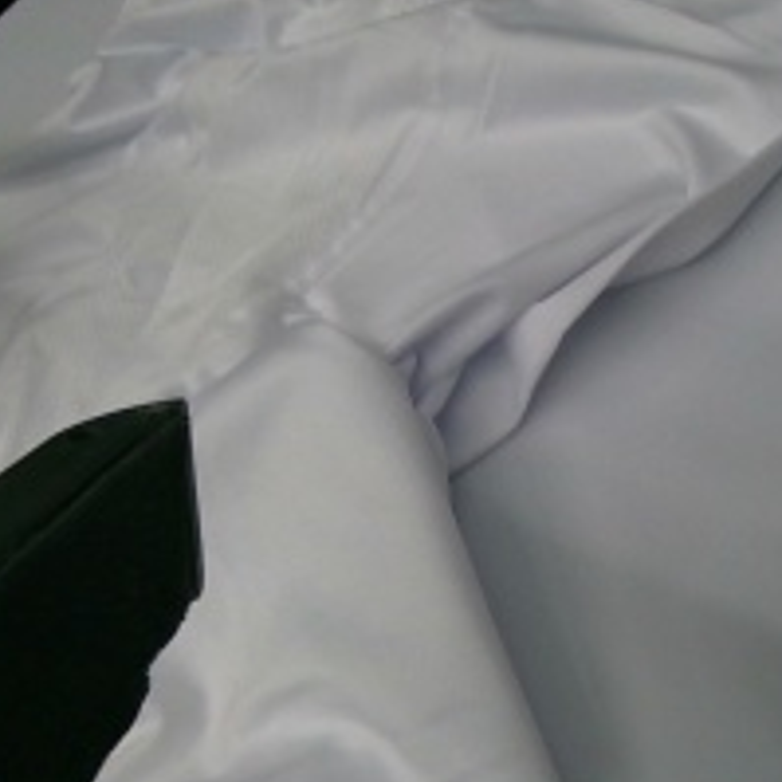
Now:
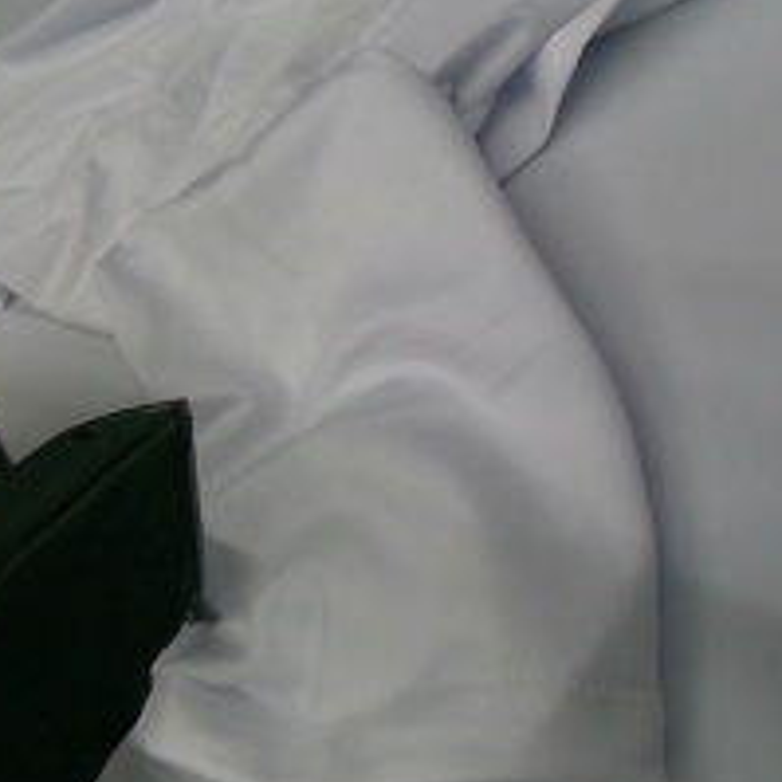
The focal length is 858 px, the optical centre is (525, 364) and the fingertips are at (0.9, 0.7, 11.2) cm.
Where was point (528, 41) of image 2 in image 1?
[505, 311]
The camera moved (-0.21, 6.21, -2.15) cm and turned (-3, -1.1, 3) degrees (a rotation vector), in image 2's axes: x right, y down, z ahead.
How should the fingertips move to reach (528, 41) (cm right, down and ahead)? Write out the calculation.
Match in image 1: (505, 311)
Lens distortion: small
Corrected for the turn = (505, 311) rotated by (3, 1.1, -3) degrees = (517, 266)
Disparity in y = 266 - 41 = 225 px
Pixels from centre = 266 - 364 = -98 px
Depth = (focal length × move down - pixels from centre × move ahead) / disparity = (858 × 6.21 - (-98) × (-2.15)) / 225 = (5328.18 - 210.7) / 225 = 5117.48 / 225 = 22.7 cm
Right of the camera = (x - centre x) × depth / focal length = (528 - 525) × 22.7 / 858 = 0.1 cm
Down from the camera = (y - centre y) × depth / focal length = (41 - 364) × 22.7 / 858 = -8.5 cm
Offset = (right, down, depth) - fingertips = (0.1, -8.5, 22.7) - (0.9, 0.7, 11.2) = (-0.8, -9.2, 11.5) cm
Between the fingers? no
